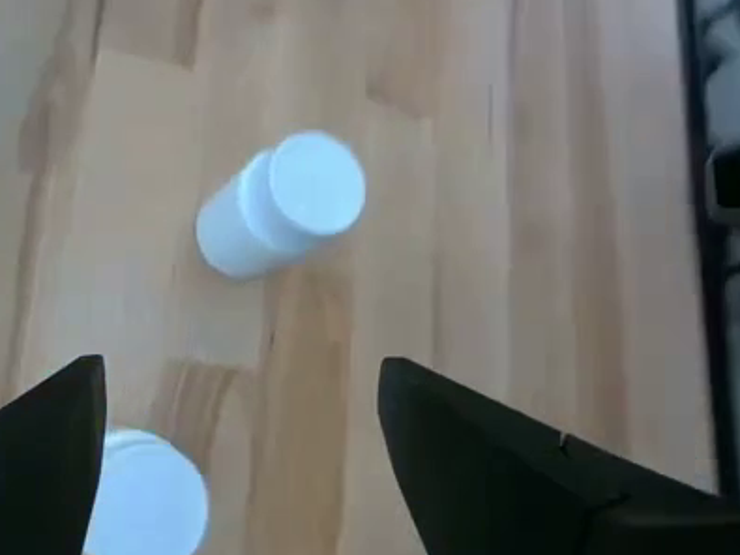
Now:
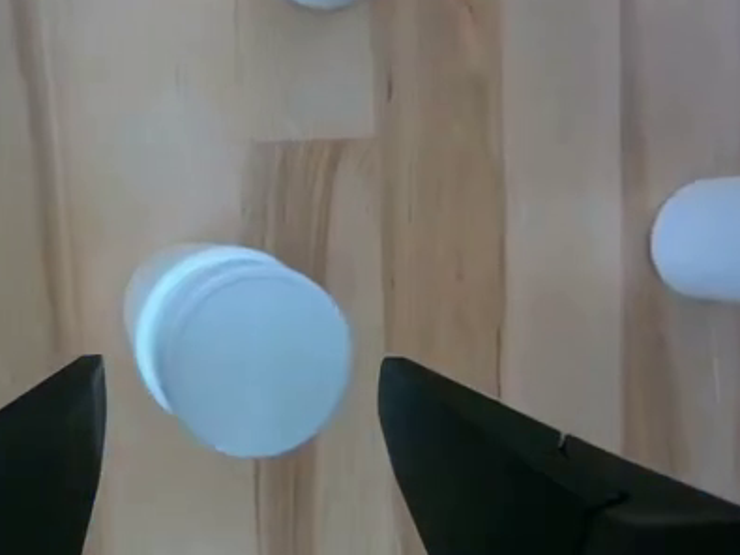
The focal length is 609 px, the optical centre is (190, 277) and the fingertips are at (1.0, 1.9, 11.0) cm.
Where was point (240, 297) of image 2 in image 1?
[141, 464]
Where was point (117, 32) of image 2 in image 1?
[91, 267]
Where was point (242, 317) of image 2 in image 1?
[139, 477]
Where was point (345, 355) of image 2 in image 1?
[202, 516]
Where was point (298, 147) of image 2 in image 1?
[201, 368]
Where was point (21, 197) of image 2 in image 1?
out of view
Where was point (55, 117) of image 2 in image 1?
[33, 313]
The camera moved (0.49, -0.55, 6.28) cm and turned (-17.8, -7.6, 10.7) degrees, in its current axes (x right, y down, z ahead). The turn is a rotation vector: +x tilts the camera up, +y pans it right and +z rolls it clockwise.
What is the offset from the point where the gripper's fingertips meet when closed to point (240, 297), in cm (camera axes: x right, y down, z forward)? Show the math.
Match in image 1: (141, 464)
Lens distortion: small
Without the rotation = (141, 464) rotated by (17.8, 7.6, -10.7) degrees = (239, 268)
Parallax in y = 268 - 297 = -29 px
Pixels from centre = 268 - 277 = -9 px
Depth = (focal length * move down - pixels from centre * move ahead) / parallax = (609 * (-0.55) - (-9) * 6.28) / (-29) = (-334.95 - (-56.52)) / (-29) = -278.43 / (-29) = 9.6 cm
Right of the camera = (x - centre x) * depth / focal length = (240 - 190) * 9.6 / 609 = 0.8 cm
Down from the camera = (y - centre y) * depth / focal length = (297 - 277) * 9.6 / 609 = 0.3 cm
Offset = (right, down, depth) - fingertips = (0.8, 0.3, 9.6) - (1.0, 1.9, 11.0) = (-0.2, -1.6, -1.4) cm
Between the fingers? no
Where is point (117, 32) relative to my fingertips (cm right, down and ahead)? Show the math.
Match in image 1: (91, 267)
Lens distortion: small
Without the rotation = (91, 267) rotated by (17.8, 7.6, -10.7) degrees = (152, 85)
Parallax in y = 85 - 32 = 53 px
Pixels from centre = 85 - 277 = -192 px
Depth = (focal length * move down - pixels from centre * move ahead) / parallax = (609 * (-0.55) - (-192) * 6.28) / 53 = (-334.95 - (-1205.76)) / 53 = 870.81 / 53 = 16.4 cm
Right of the camera = (x - centre x) * depth / focal length = (117 - 190) * 16.4 / 609 = -2.0 cm
Down from the camera = (y - centre y) * depth / focal length = (32 - 277) * 16.4 / 609 = -6.6 cm
Offset = (right, down, depth) - fingertips = (-2.0, -6.6, 16.4) - (1.0, 1.9, 11.0) = (-3.0, -8.5, 5.4) cm
Between the fingers? no
